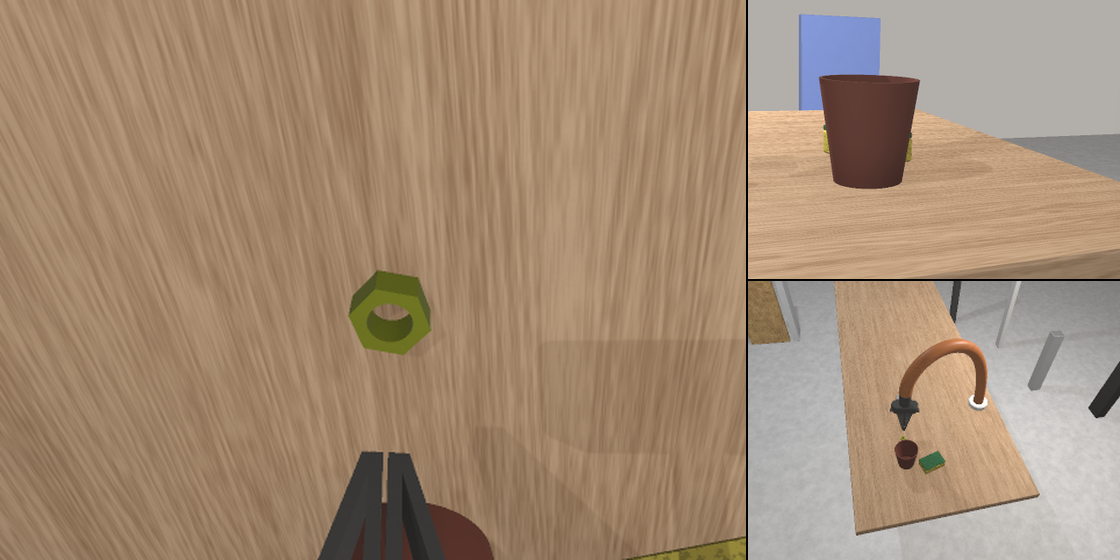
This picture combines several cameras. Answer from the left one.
The z-distance from the camera to the nut at pixel (385,328) is sixteen centimetres.
The z-distance from the camera to the surface at (726,441) is seventeen centimetres.
The z-distance from the camera to the surface at (183,417) is nineteen centimetres.
The z-distance from the camera to the surface at (426,143) is thirteen centimetres.
The z-distance from the camera to the surface at (239,191) is fourteen centimetres.
The z-distance from the camera to the surface at (345,15) is twelve centimetres.
From where the picture was taken, the surface at (484,160) is about fourteen centimetres away.
